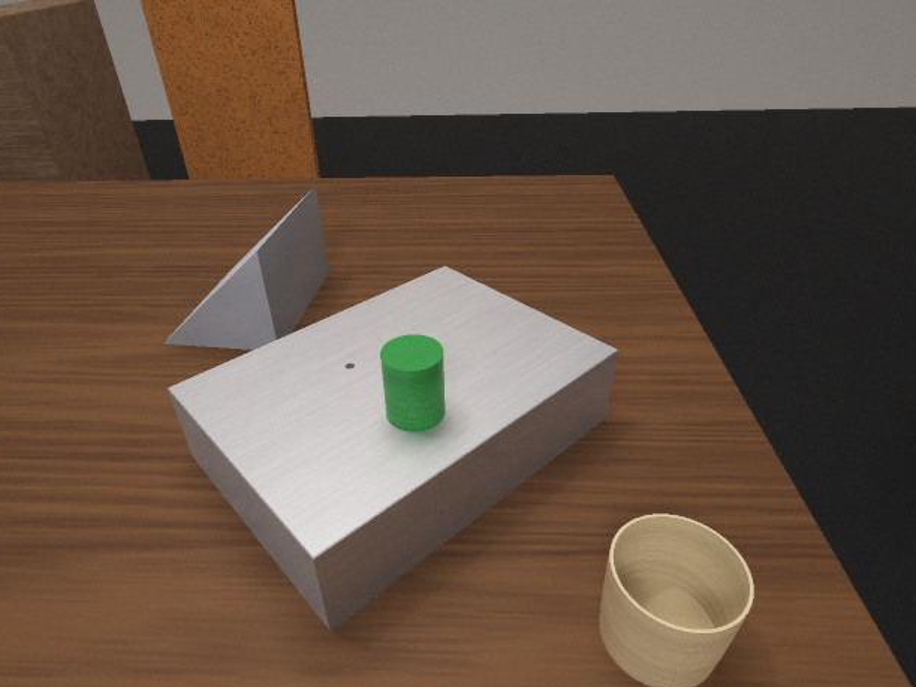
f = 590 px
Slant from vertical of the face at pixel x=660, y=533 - 1°
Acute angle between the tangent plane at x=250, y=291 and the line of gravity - 0°
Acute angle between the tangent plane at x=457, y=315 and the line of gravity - 90°
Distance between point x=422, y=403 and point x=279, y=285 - 7in
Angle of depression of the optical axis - 35°
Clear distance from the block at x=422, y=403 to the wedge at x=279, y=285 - 2in
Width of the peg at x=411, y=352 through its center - 1in
